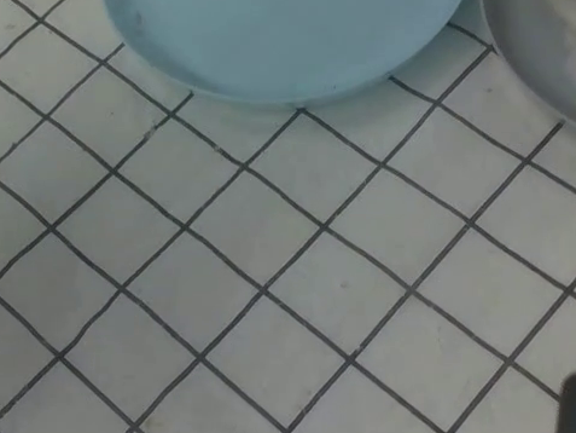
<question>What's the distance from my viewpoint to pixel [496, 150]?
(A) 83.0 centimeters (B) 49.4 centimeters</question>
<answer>(B) 49.4 centimeters</answer>
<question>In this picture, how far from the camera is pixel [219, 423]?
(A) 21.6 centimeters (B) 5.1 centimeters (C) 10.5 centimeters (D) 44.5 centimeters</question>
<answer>(D) 44.5 centimeters</answer>
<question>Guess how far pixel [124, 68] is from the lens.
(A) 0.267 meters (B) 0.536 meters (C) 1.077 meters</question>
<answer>(B) 0.536 meters</answer>
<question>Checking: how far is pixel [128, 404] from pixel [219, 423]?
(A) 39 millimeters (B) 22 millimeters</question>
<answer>(A) 39 millimeters</answer>
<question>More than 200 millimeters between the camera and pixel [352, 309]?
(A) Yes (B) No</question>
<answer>(A) Yes</answer>
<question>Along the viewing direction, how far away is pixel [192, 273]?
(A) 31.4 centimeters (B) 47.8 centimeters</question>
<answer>(B) 47.8 centimeters</answer>
